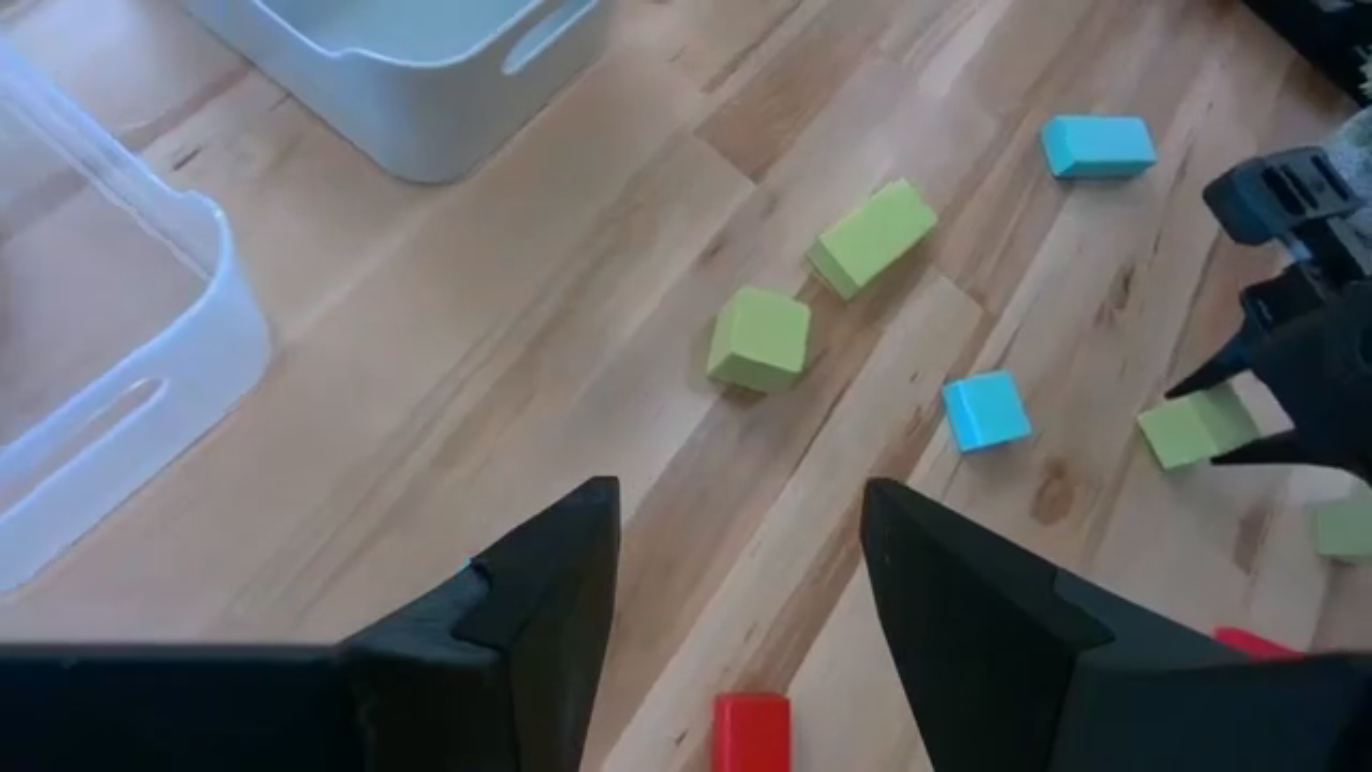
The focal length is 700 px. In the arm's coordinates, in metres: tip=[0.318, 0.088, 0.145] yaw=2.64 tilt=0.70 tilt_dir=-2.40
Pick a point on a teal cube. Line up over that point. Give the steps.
Teal cube: at (987, 408)
Where the gripper would land: (603, 571)
Offset right in the picture ≈ 0.166 m
Offset up in the picture ≈ 0.073 m
Picture right, in the arm's axes = (cos(yaw), sin(yaw)) = (cos(2.64), sin(2.64)) = (-0.877, 0.481)
Picture up, in the arm's axes = (-sin(yaw), cos(yaw)) = (-0.481, -0.877)
Move = offset right * picture right + offset up * picture up = 0.166 * (-0.877, 0.481) + 0.073 * (-0.481, -0.877) = (-0.181, 0.016) m
Target = tip + move = (0.318, 0.088) + (-0.181, 0.016) = (0.137, 0.104) m
Distance to move = sqrt((-0.181)^2 + 0.016^2) = 0.182 m
Lined up before moving (within 0.02 m)? 0.182 >= 0.02, so no
